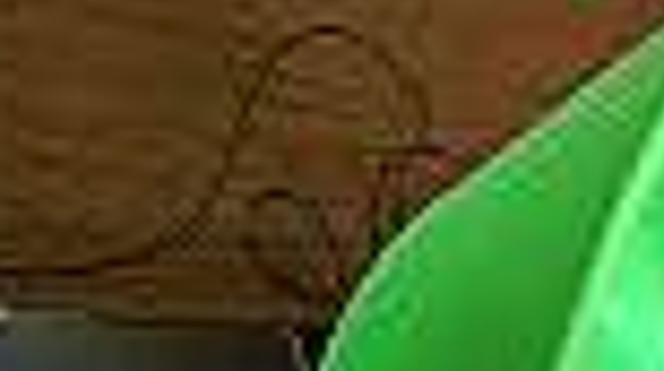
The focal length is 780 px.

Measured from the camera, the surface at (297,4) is 1.206 meters away.
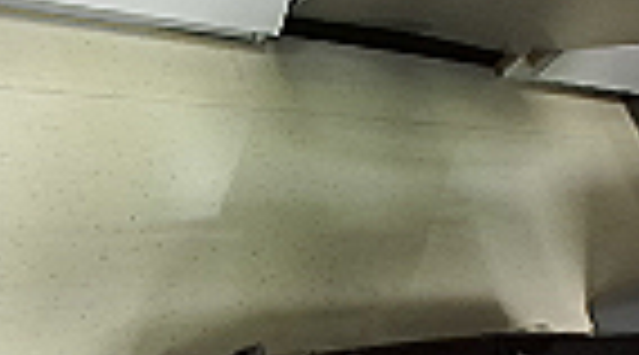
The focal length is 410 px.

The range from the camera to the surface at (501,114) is 1.050 meters.
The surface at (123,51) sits 0.754 meters from the camera.
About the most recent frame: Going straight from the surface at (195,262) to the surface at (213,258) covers 0.028 meters.
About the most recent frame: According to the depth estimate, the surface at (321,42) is 0.936 meters from the camera.
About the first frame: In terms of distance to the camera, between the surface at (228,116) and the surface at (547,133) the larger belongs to the surface at (228,116).
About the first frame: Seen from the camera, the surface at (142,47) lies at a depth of 0.999 meters.
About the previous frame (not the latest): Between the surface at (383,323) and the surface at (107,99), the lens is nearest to the surface at (383,323).
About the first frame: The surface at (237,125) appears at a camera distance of 1.039 meters.
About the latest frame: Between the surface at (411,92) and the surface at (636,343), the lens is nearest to the surface at (636,343).
